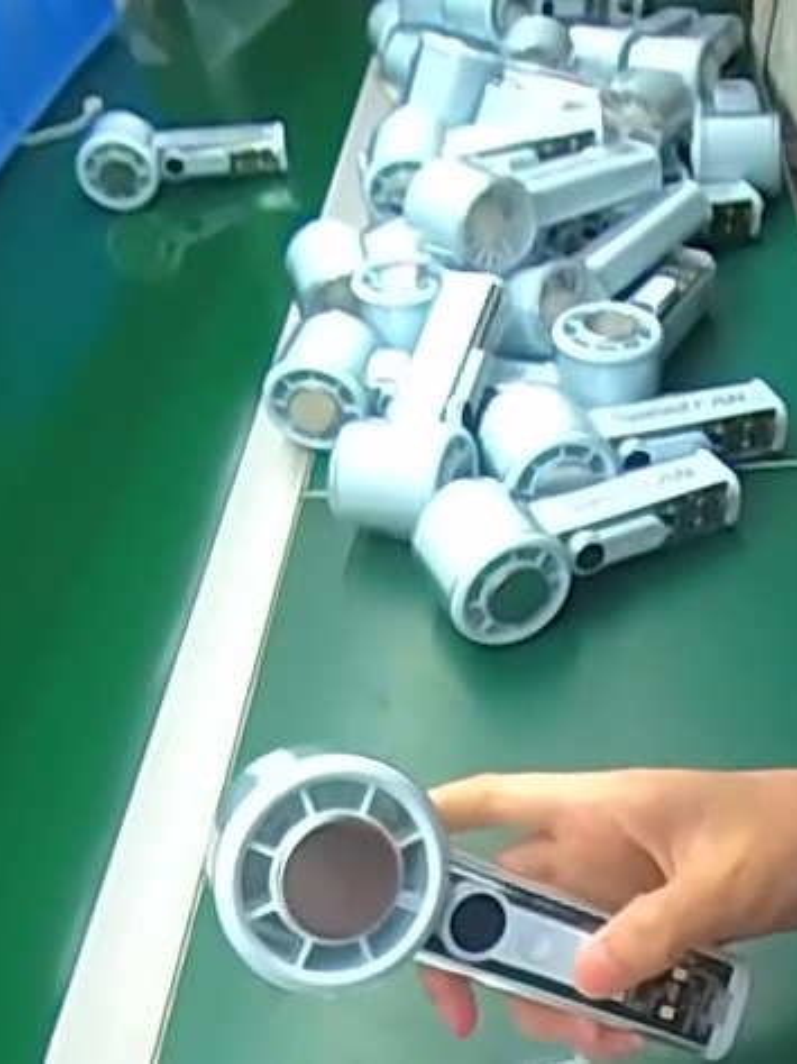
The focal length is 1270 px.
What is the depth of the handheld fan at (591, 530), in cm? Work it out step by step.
Opposite edges: (446, 612), (727, 464)
Real span ≈ 14.6 cm
Span in pixels = √((727 - 446)² + (612 - 464)²) = 318 px
Distance = focal length · real span / span in pixels = 1270 · 14.6 / 318 = 58.3 cm
